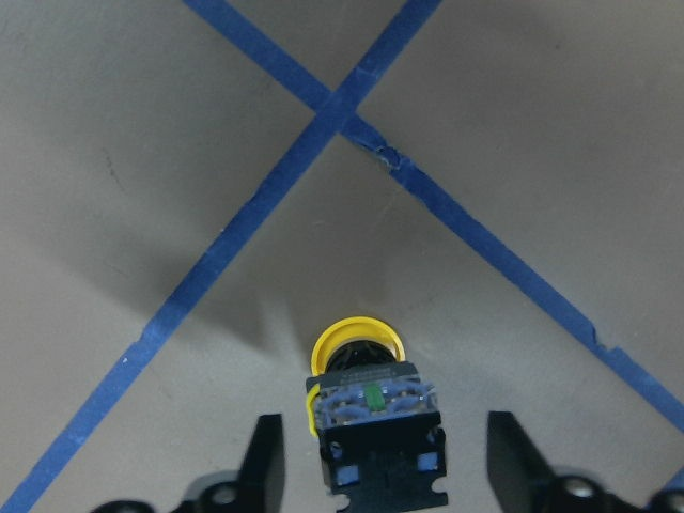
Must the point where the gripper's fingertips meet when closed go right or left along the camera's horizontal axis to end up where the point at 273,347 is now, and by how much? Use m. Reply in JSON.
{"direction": "left", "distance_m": 0.042}

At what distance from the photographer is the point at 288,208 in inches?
7.63

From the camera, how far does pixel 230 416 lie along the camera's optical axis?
209mm

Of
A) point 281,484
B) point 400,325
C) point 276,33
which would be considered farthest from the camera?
point 400,325

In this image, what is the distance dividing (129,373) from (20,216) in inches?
2.87

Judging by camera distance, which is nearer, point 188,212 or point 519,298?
point 188,212

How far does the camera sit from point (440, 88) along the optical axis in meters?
0.19

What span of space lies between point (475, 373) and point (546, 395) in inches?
1.42

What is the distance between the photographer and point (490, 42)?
0.619ft

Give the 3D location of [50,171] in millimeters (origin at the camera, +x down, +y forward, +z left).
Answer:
(-32, 182, 108)

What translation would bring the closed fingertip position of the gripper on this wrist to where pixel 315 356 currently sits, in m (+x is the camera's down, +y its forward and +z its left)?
(-0.018, 0.041, 0.024)

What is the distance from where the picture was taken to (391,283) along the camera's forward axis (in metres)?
0.20

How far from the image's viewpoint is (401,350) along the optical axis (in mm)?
206

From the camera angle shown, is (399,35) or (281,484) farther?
(399,35)

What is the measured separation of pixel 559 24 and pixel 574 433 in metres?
0.18

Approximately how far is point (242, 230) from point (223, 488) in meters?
0.11

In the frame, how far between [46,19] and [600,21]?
204 millimetres

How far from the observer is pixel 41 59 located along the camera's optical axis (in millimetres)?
174

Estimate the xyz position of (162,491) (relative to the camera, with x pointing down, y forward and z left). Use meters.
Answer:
(0.100, 0.213, 0.078)

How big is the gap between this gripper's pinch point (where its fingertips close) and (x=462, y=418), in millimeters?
74

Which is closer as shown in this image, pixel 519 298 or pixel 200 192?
pixel 200 192

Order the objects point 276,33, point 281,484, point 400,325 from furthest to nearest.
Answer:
point 400,325
point 276,33
point 281,484

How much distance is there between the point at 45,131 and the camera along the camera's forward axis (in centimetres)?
17.9

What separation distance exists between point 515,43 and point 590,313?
0.12m

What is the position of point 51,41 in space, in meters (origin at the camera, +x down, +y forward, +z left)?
(-0.076, 0.173, 0.103)

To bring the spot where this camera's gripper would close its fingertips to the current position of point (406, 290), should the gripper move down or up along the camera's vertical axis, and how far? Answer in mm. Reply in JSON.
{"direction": "up", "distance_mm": 44}

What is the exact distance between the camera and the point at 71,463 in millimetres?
206
